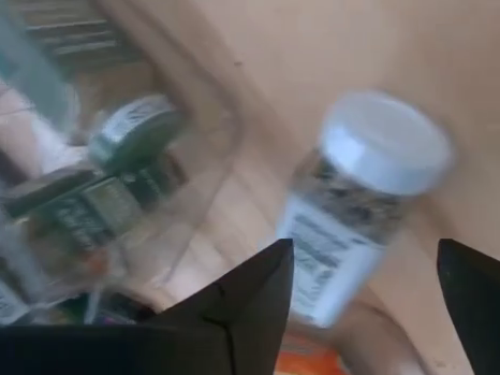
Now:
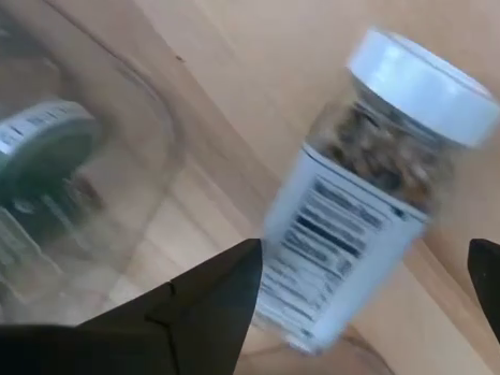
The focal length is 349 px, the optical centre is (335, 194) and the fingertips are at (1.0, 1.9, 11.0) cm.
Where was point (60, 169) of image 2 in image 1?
[155, 147]
